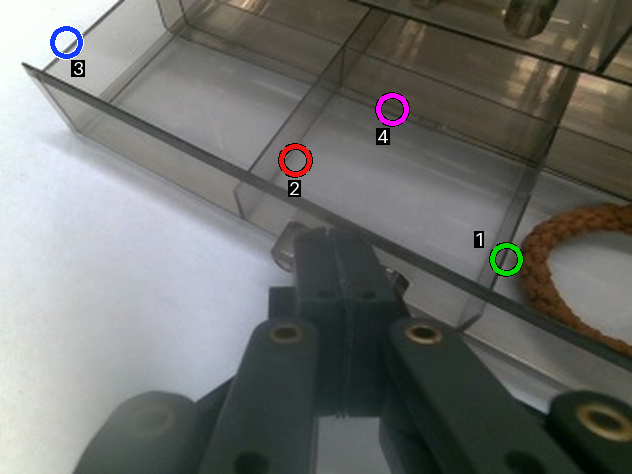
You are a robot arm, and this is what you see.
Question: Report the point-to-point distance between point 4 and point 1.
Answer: ~66 millimetres

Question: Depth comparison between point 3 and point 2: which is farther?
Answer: point 3

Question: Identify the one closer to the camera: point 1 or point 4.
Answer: point 1

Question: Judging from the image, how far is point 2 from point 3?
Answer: ~117 millimetres

